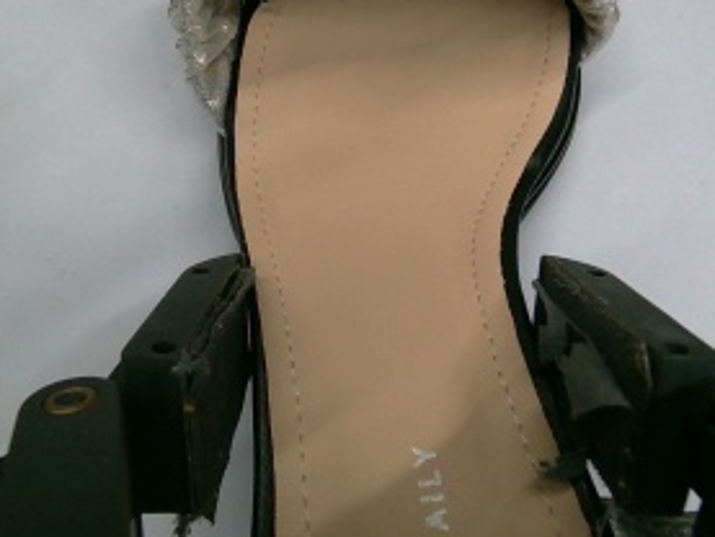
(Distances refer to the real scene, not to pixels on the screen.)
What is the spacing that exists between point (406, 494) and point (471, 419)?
13mm

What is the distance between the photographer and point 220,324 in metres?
0.078

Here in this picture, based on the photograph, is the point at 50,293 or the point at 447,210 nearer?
the point at 447,210

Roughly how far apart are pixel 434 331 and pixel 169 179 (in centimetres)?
8.4

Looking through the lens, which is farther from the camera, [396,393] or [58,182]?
[58,182]

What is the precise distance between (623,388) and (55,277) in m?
0.120

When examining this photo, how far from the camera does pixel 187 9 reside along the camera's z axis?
11.0 centimetres

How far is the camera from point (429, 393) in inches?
3.11

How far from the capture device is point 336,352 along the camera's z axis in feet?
0.273

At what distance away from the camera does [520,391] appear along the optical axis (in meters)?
0.079

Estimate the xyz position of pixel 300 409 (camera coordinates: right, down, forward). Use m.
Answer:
(-0.008, 0.020, 0.078)

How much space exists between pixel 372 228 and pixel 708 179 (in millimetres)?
99

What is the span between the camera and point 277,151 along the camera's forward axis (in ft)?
0.397

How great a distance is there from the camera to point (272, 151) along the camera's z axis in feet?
0.397

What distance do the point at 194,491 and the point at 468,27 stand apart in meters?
0.117

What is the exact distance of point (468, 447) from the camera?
0.075 m

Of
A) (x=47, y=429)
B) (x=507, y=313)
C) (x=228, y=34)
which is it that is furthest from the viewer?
(x=228, y=34)

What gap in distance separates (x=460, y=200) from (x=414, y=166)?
13mm

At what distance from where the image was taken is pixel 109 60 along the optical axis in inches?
5.72

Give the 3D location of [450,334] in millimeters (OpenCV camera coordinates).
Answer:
(14, 10, 84)

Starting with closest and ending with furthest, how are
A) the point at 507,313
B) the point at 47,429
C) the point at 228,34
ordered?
the point at 47,429 → the point at 507,313 → the point at 228,34

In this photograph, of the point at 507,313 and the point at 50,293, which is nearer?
the point at 507,313

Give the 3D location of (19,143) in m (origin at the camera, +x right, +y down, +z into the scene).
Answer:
(-0.085, -0.031, 0.138)
